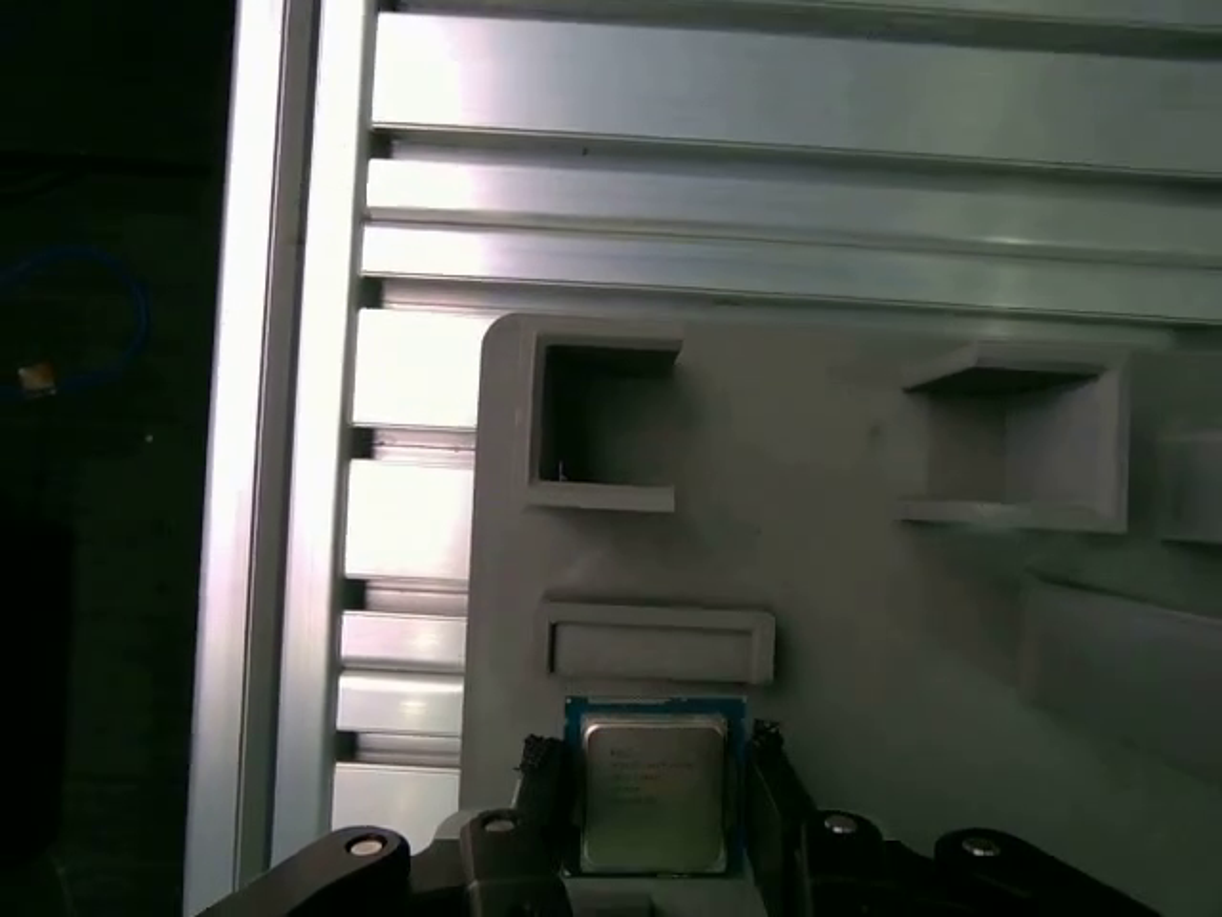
What is the maximum extent of the raised grey ridge?
Answer:
5.4cm, roughly.
Determine the physical width of the raised grey ridge.
Answer:
That'd be about 1.8cm.
I'd like to know which is nearer the camera: the grey fixture plate or the cpu.
Answer:
The cpu is closest.
